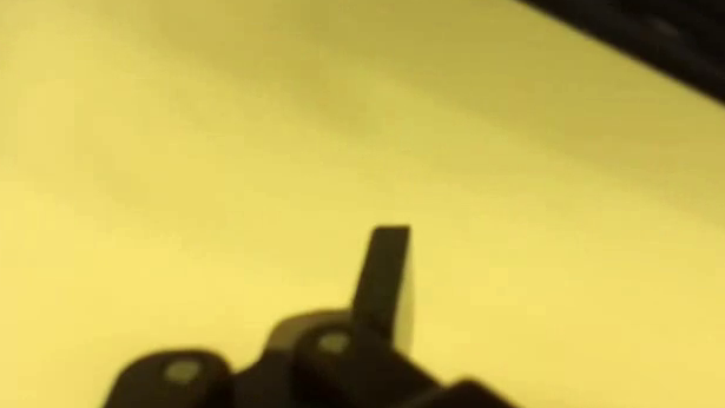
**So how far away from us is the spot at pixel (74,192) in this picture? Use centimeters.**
Close to 21.2 cm.

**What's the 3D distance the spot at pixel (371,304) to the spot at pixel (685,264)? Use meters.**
About 0.128 m apart.

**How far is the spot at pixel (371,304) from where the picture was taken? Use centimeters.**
13.0 cm or so.

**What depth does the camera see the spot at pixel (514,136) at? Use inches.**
I'd estimate 8.3 in.

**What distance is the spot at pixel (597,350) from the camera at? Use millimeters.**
About 235 mm.

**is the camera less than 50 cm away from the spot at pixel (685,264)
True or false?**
true

